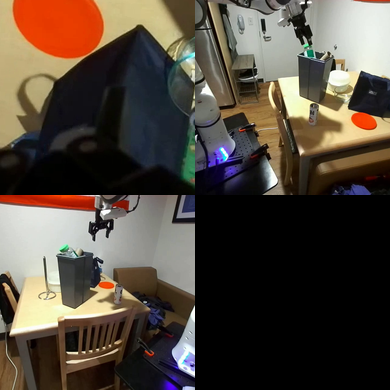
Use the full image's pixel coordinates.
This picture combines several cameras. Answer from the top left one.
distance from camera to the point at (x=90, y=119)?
0.658 meters
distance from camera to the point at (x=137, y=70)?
0.668 meters
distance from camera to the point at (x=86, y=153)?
0.115 meters
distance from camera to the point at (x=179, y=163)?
0.669 meters
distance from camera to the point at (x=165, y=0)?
0.662 meters
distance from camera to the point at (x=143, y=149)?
0.621 meters
